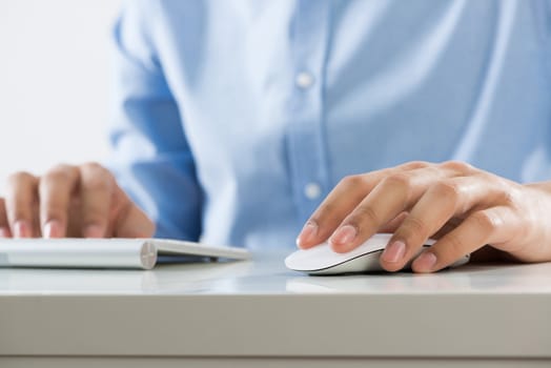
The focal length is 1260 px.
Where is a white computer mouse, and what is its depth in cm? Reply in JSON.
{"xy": [350, 259], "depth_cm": 70.0}
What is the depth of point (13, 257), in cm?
79.9
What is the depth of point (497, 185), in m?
0.778
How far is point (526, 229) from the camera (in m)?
0.772
